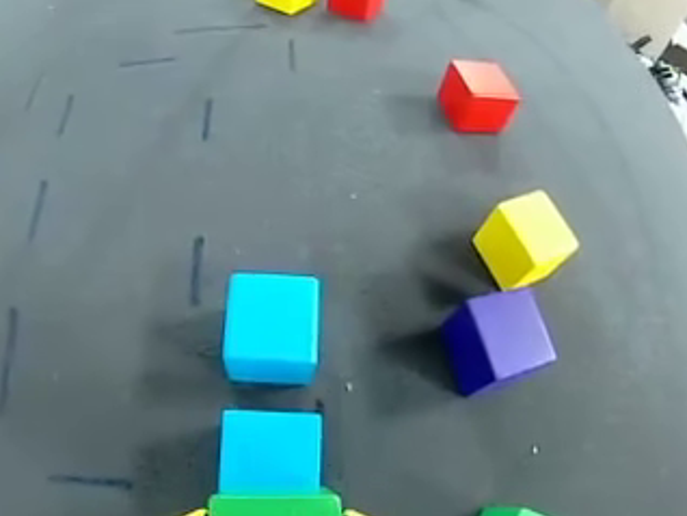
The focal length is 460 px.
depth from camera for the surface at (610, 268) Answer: It's roughly 21.6 cm from the lens.
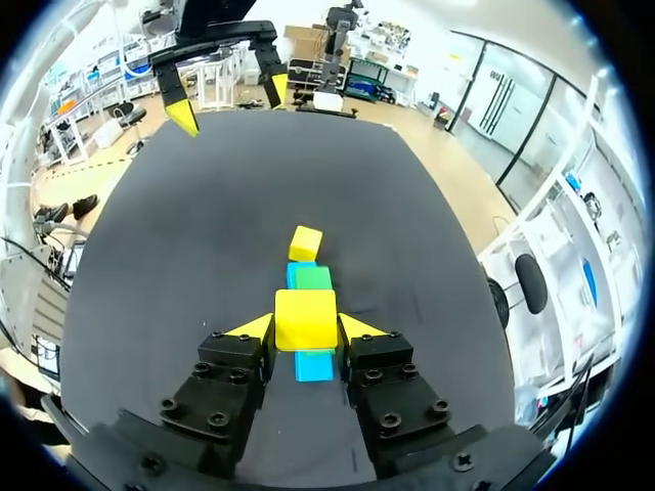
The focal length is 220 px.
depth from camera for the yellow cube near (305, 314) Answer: It's roughly 9.7 cm from the lens.
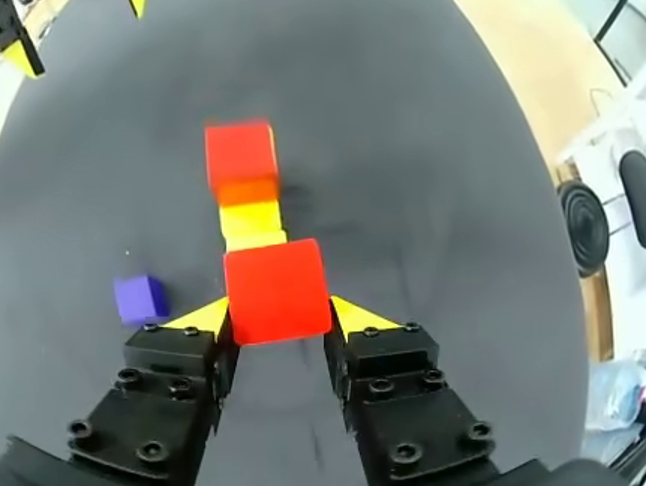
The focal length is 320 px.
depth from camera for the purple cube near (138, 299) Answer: It's roughly 19.1 cm from the lens.
